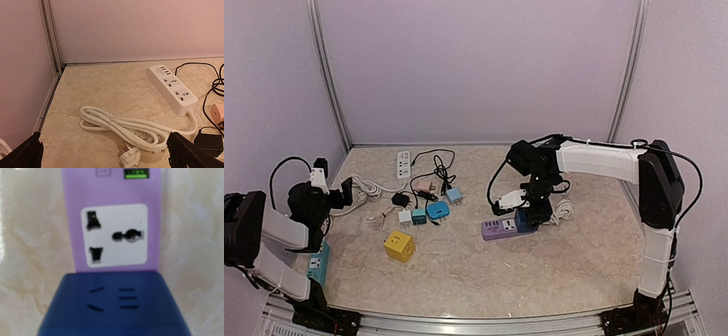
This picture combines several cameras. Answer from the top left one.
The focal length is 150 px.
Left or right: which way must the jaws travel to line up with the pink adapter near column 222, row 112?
Right
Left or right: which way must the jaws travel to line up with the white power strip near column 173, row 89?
Right
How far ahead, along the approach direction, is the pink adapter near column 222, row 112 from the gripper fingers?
Approximately 102 millimetres
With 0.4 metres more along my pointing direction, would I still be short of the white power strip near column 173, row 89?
No
